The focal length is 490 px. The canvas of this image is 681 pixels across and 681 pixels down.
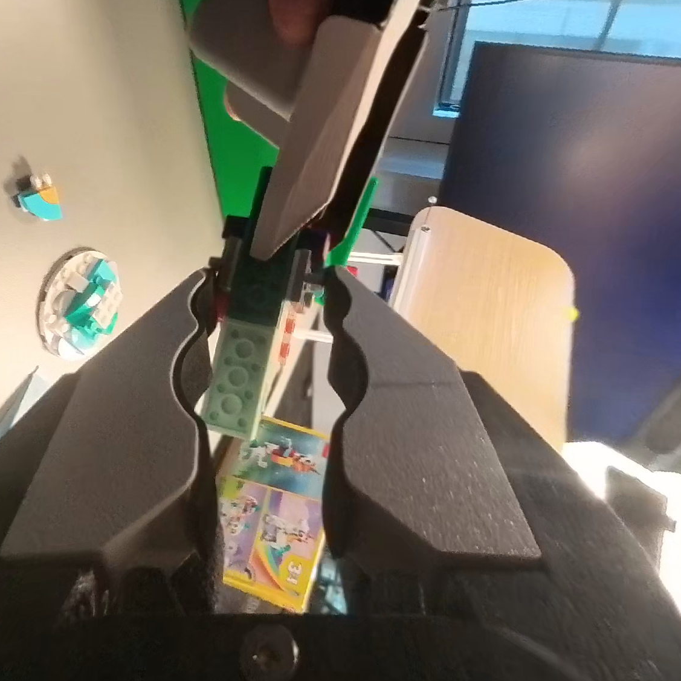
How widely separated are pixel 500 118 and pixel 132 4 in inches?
54.46

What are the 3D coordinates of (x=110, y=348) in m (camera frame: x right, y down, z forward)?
(-0.048, 0.002, 0.095)

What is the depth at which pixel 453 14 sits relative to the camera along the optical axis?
248.7 centimetres

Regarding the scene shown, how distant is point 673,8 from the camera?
2.42 metres

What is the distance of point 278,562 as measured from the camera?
1.729 ft

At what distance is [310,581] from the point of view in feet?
1.71

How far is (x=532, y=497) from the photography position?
0.251 ft

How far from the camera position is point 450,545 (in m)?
0.07

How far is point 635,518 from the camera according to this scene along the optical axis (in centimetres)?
54.2

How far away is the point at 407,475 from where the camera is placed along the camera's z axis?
0.253 ft

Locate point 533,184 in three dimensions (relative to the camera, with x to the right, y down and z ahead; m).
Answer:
(0.559, -0.471, 1.538)

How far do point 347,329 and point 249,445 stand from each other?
0.53m

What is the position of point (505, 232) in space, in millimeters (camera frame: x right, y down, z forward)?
(229, -156, 736)

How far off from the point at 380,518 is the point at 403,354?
0.128 ft

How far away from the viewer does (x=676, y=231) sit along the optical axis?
155.2 centimetres
